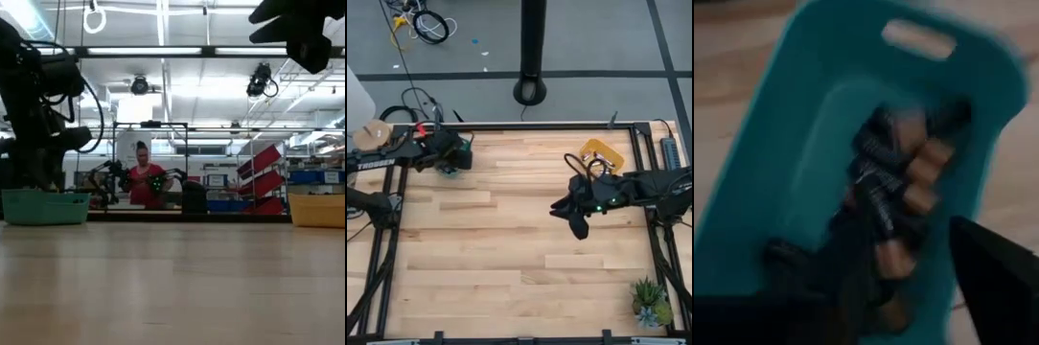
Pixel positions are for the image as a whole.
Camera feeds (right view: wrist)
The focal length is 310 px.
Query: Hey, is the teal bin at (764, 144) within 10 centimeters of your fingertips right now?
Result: Yes
